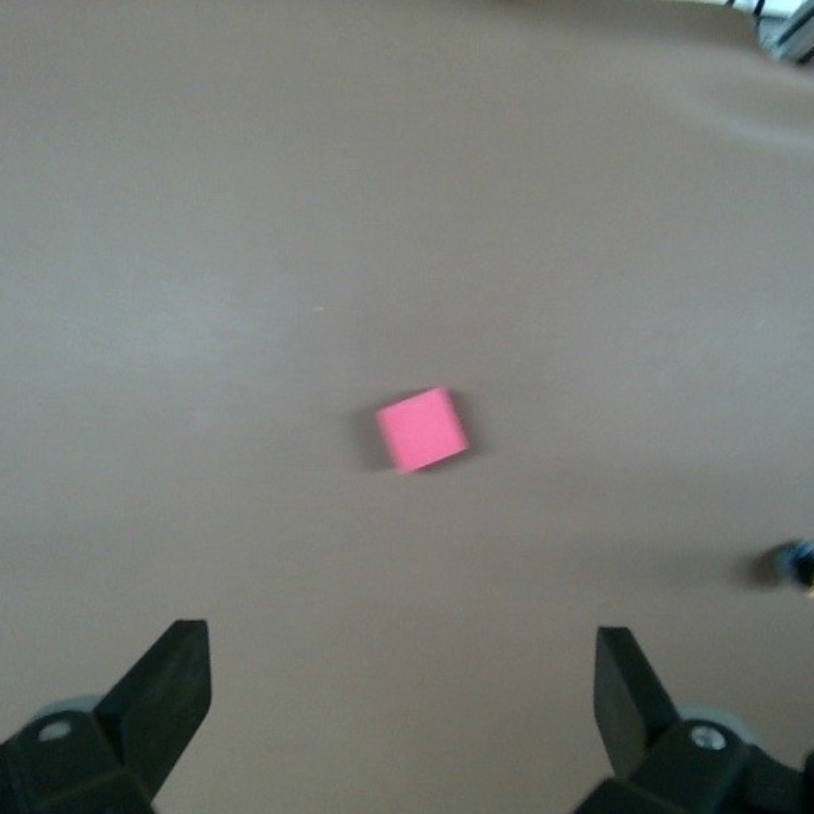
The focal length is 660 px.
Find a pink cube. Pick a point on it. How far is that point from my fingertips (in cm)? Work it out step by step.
Where the fingertips would meet: pixel (403, 662), depth ~ 16.4 cm
Pink cube: pixel (423, 428), depth ~ 57.4 cm
Forward = object depth - fingertip depth = 57.4 - 16.4 = 41.0 cm
Right of the fingertips ~ -0.8 cm
Down from the fingertips ~ -5.0 cm
Distance = sqrt(forward**2 + right**2 + down**2) = sqrt(41.0**2 + (-0.8)**2 + (-5.0)**2) = 41.3 cm
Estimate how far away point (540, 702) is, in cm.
65.1
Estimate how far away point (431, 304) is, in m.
0.630
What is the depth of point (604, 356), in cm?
64.1
